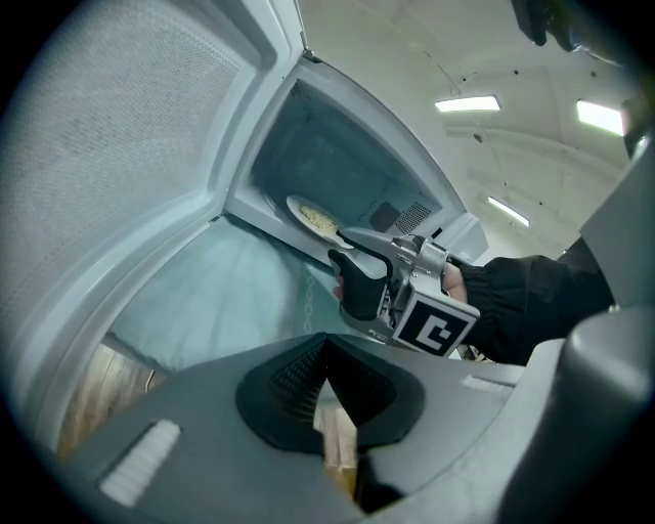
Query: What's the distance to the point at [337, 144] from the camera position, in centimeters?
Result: About 35.9 cm.
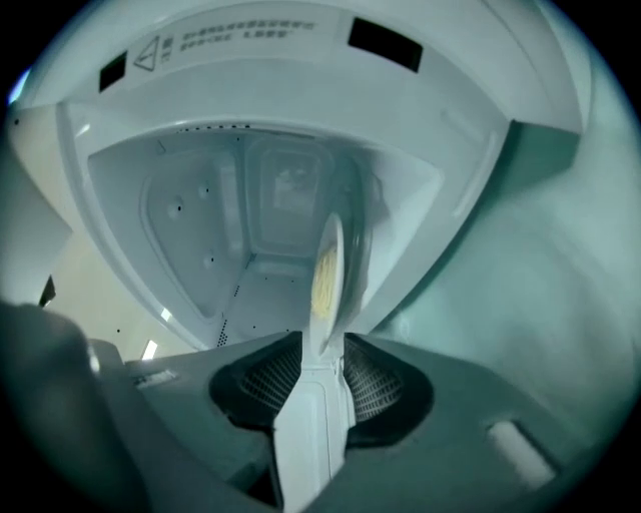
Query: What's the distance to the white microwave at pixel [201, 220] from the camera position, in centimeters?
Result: About 18.5 cm.
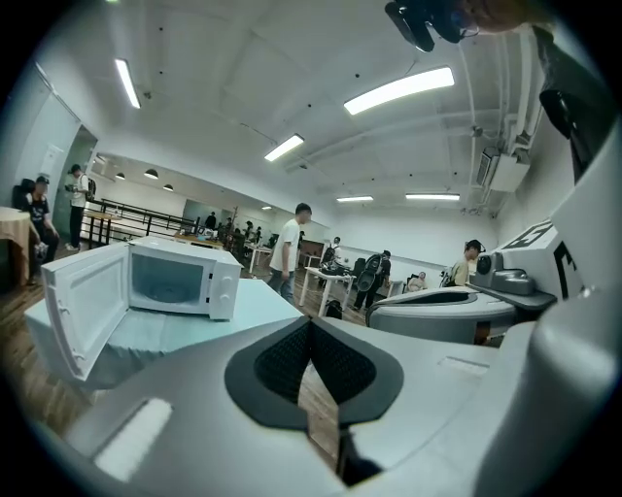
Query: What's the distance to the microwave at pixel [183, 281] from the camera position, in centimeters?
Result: About 55.1 cm.
